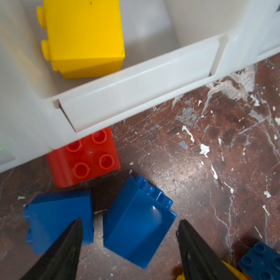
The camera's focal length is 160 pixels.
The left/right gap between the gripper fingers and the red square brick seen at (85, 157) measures 2.8 cm to the left.
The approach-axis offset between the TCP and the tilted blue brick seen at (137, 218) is 0.5 cm.
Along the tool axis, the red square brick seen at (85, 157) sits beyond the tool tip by 2.5 cm.
